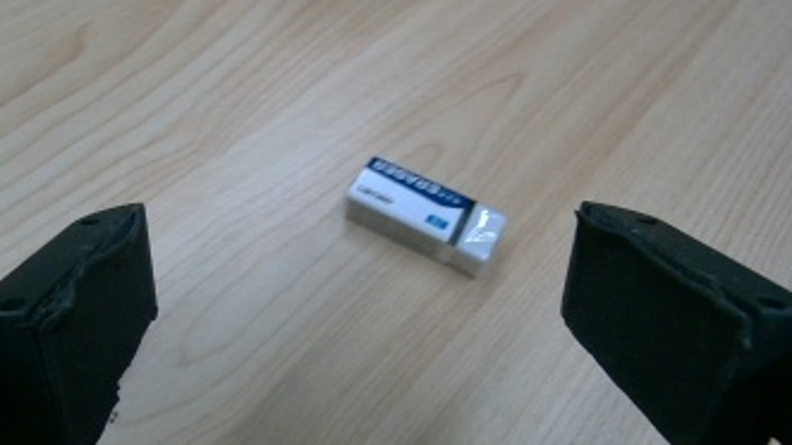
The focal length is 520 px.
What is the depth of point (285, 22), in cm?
20.1
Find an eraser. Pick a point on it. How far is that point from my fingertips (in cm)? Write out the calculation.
Where the fingertips would meet: at (346, 221), depth ≈ 10.8 cm
Eraser: at (419, 214), depth ≈ 14.4 cm
Ahead = object depth - fingertip depth = 14.4 - 10.8 = 3.6 cm
Right of the fingertips ≈ 2.2 cm
Down from the fingertips ≈ -0.4 cm
Total distance = √(ahead² + right² + down²) = √(3.6² + 2.2² + (-0.4)²) = 4.2 cm
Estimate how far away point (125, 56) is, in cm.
18.9
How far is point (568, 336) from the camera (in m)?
0.140
